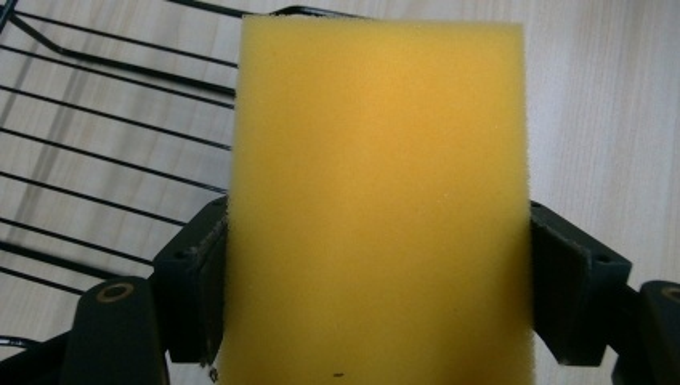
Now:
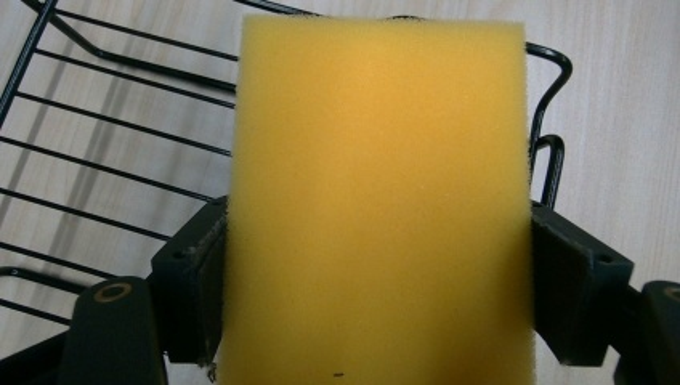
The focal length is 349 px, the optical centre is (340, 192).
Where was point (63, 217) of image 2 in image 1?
[27, 189]
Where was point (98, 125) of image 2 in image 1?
[59, 112]
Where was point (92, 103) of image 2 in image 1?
[54, 92]
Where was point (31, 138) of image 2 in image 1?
[1, 122]
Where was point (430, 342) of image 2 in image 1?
moved
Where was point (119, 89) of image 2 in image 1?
[77, 80]
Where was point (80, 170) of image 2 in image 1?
[43, 149]
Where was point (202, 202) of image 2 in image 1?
[148, 177]
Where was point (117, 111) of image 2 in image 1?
[77, 99]
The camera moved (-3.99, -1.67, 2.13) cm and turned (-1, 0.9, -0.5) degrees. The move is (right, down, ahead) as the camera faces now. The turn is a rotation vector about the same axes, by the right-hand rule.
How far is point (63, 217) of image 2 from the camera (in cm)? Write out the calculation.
In image 1: (27, 189)
Lens distortion: small
Without the rotation = (27, 189) rotated by (1, -0.9, 0.5) degrees = (17, 180)
Disparity in x = 17 - 63 = -46 px
Pixels from centre = 17 - 340 = -323 px
Depth = (focal length × move right - pixels from centre × move ahead) / disparity = (349 × (-3.99) - (-323) × 2.13) / (-46) = (-1392.51 - (-687.99)) / (-46) = -704.52 / (-46) = 15.3 cm
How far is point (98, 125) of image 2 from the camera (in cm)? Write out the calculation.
In image 1: (59, 112)
Lens distortion: small
Without the rotation = (59, 112) rotated by (1, -0.9, 0.5) degrees = (49, 102)
Disparity in x = 49 - 98 = -49 px
Pixels from centre = 49 - 340 = -291 px
Depth = (focal length × move right - pixels from centre × move ahead) / disparity = (349 × (-3.99) - (-291) × 2.13) / (-49) = (-1392.51 - (-619.83)) / (-49) = -772.68 / (-49) = 15.8 cm
